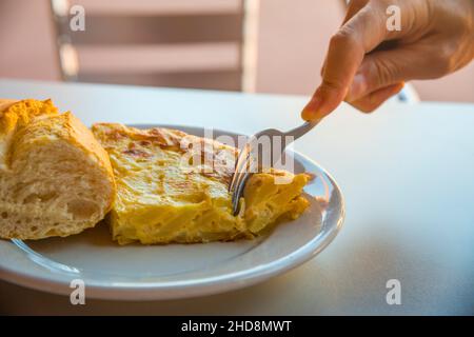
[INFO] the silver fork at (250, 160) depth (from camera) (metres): 0.48
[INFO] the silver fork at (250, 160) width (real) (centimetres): 2
